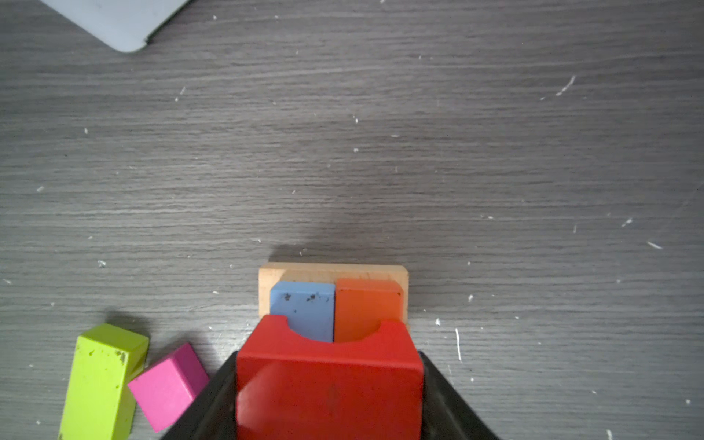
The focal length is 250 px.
Which way in the image would the lime green block at pixel (111, 350) need to slide to cover the light blue block at pixel (304, 301), left or right?
Right
Is this statement false or true: the light blue block at pixel (304, 301) is not to the left of the lime green block at pixel (111, 350)?
True
Suppose the magenta block at pixel (167, 387) gets flicked horizontally so it leaves the picture as soon as possible. Does it go left or right?
Left
If the picture were reflected across its vertical centre line, is the red block at pixel (314, 390) then to the left or right of the magenta block at pixel (167, 387)?
Left
